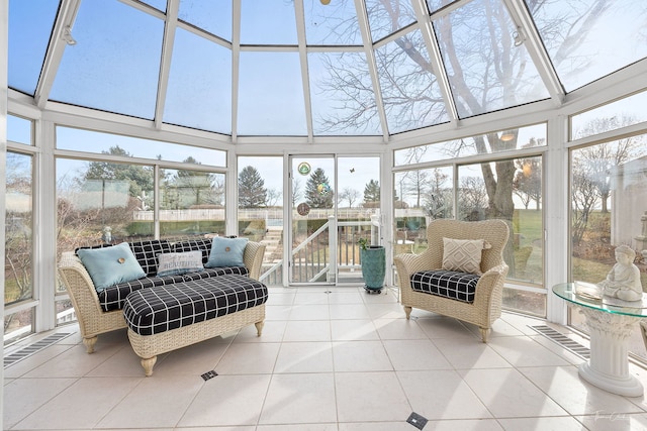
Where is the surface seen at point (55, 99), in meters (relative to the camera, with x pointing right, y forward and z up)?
(-3.05, 3.13, 1.32)

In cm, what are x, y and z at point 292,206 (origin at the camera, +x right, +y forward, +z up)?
(-53, 471, 16)

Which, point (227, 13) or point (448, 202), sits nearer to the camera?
point (227, 13)

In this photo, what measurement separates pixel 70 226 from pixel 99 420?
250 centimetres

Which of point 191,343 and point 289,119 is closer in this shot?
point 191,343

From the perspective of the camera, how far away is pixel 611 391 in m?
1.96

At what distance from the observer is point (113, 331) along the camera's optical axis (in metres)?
3.08

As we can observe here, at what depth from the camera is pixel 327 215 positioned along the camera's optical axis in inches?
188

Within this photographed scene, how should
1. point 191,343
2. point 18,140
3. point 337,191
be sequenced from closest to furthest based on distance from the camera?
point 191,343, point 18,140, point 337,191

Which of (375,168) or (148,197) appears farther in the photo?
(375,168)

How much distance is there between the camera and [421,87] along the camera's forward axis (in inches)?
153

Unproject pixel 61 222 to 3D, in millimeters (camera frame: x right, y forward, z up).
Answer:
(-3057, 3201, -82)

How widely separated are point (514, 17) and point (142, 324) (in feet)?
14.7

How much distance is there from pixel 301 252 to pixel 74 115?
11.5 feet

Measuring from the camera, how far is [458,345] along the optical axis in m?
2.66

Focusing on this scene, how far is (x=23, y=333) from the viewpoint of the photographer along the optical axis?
2.94 m

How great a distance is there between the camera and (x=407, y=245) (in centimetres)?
448

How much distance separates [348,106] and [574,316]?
12.9 feet

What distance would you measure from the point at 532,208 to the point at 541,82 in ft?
4.76

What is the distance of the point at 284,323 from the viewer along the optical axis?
126 inches

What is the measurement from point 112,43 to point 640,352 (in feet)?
19.9

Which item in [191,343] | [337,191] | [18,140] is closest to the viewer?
[191,343]

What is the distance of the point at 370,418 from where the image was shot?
5.69 ft
